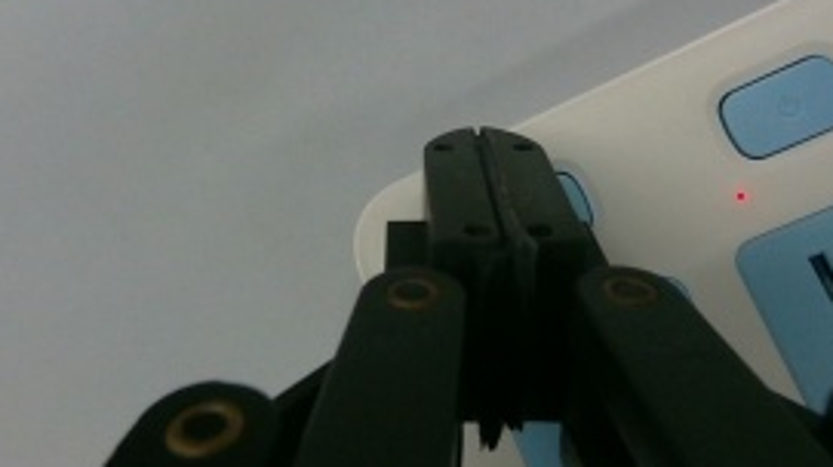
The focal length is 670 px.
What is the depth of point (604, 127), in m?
0.108
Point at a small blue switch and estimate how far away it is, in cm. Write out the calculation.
Location: (785, 109)
Opposite edges: (773, 75), (801, 140)
Apparent span = √((801 − 773)² + (140 − 75)²) = 71 px
True span ≈ 1.1 cm
Distance = focal length × true span / apparent span = 670 × 1.1 / 71 = 10.4 cm
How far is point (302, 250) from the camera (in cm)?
15.2
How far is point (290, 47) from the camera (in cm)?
16.0
